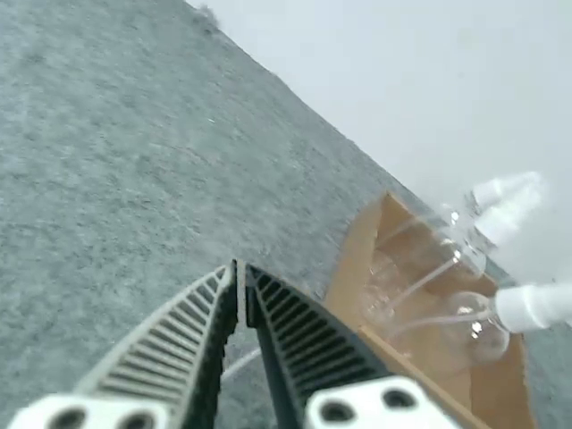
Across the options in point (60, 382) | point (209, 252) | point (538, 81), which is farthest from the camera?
point (538, 81)

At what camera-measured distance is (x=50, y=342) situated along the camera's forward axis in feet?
0.609

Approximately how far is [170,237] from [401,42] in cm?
32.5

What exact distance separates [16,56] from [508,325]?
337mm

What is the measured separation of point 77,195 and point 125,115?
0.075 metres

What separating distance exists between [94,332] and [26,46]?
0.648 ft

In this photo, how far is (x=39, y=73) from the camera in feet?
0.848

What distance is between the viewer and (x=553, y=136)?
0.410 meters

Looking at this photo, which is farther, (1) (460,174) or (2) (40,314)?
(1) (460,174)

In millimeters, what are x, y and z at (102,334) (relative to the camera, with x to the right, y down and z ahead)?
(-87, 56, 196)

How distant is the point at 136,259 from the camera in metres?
0.225

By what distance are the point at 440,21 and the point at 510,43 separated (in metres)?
0.069

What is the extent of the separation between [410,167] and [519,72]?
0.148m

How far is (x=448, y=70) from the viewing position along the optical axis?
1.372ft

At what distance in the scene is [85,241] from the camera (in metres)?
0.219

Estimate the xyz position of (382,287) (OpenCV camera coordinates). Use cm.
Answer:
(8.0, 5.6, 32.7)

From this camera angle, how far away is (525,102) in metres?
0.404

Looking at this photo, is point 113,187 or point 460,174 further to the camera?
point 460,174

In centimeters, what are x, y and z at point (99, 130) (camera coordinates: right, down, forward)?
(-11.8, -5.6, 26.0)

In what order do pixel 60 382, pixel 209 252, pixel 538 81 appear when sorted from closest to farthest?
pixel 60 382
pixel 209 252
pixel 538 81

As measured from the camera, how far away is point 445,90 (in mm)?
430

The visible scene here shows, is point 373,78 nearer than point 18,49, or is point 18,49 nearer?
point 18,49

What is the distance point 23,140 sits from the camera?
229 millimetres
